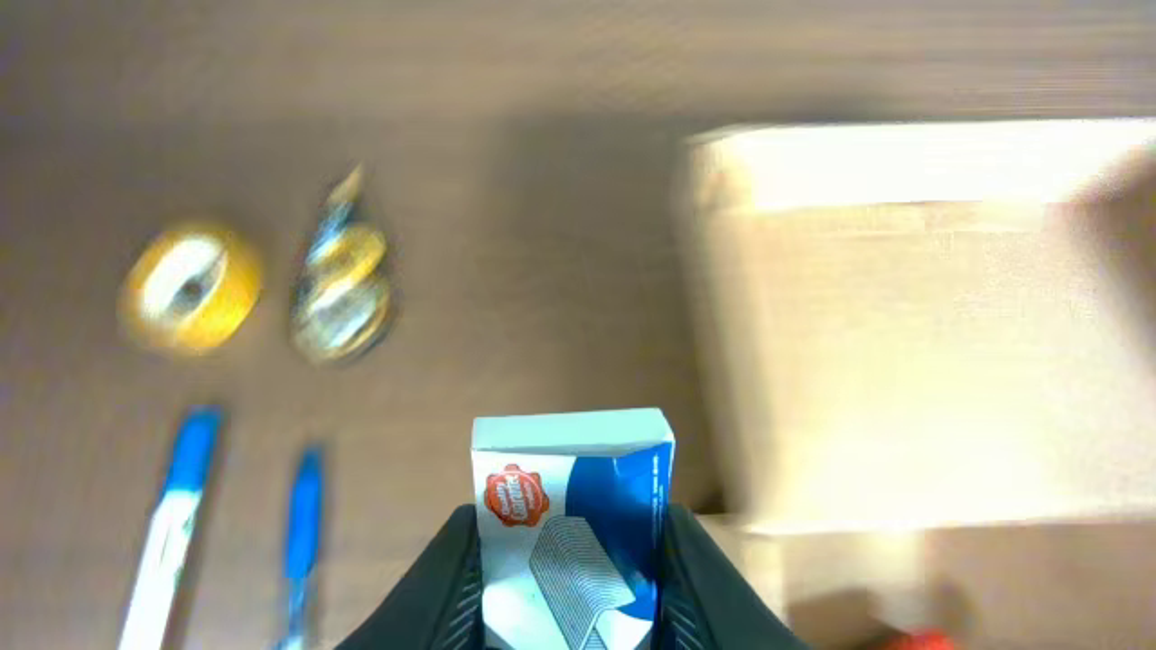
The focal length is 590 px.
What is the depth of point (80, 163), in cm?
32.4
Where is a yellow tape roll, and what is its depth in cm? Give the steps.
Position in the image: (190, 291)
Edges: (153, 345), (229, 231)
Size in pixels = √((229 - 153)² + (345 - 231)²) = 137 px
Physical size ≈ 7.1 cm
Distance = focal length · physical size / size in pixels = 590 · 7.1 / 137 = 30.6 cm
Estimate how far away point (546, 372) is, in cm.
30.3
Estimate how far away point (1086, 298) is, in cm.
23.0
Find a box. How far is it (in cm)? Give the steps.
Position in the image: (571, 468)
Edges: (479, 529), (661, 529)
Size in pixels = 661 - 479 = 182 px
Physical size ≈ 2.6 cm
Distance = focal length · physical size / size in pixels = 590 · 2.6 / 182 = 8.4 cm
